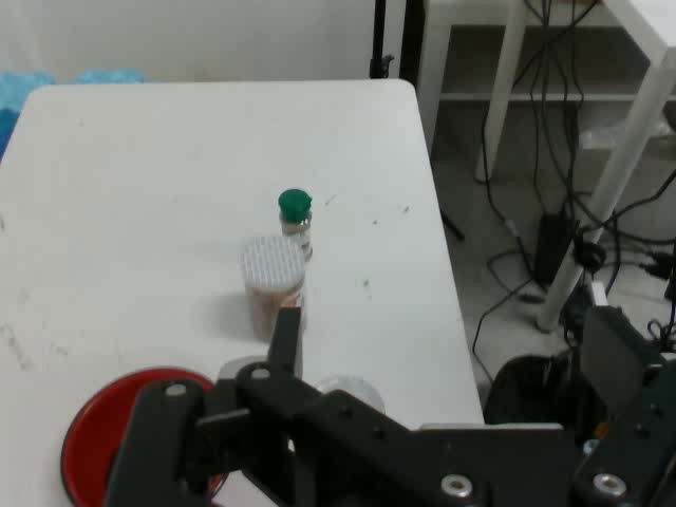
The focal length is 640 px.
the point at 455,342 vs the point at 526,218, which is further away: the point at 526,218
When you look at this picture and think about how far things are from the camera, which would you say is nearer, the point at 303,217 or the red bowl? the red bowl
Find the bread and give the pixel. not in frame
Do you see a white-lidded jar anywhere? yes
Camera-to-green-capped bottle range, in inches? 28.2 inches
